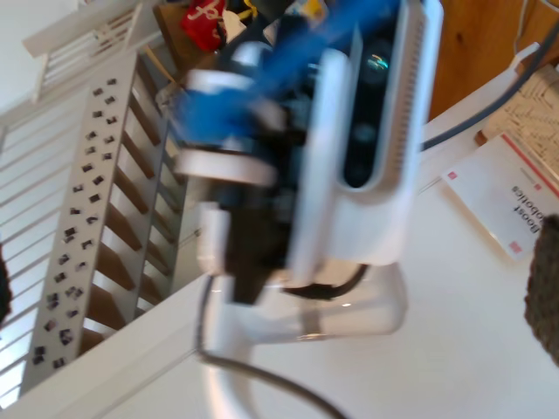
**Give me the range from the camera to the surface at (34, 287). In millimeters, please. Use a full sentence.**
The camera sees the surface at (34, 287) at a depth of 2950 mm.

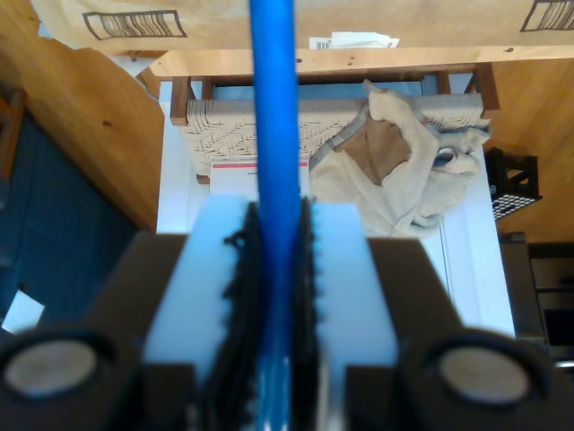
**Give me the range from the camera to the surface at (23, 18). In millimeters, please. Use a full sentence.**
The camera sees the surface at (23, 18) at a depth of 1708 mm.

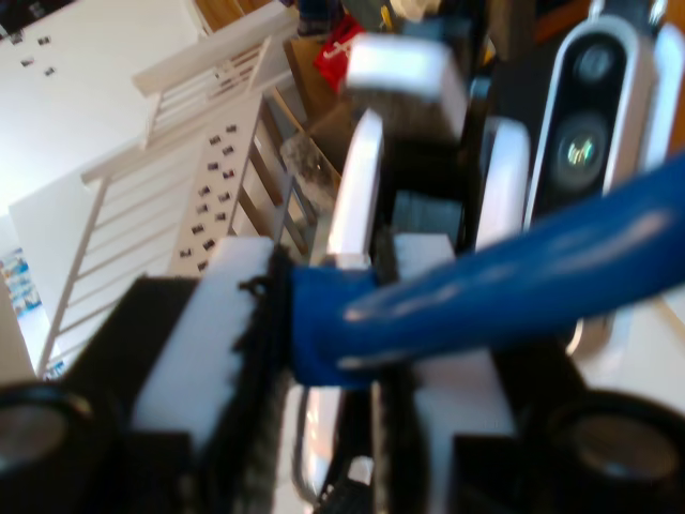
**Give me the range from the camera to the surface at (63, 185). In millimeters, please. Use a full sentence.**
The camera sees the surface at (63, 185) at a depth of 3736 mm.

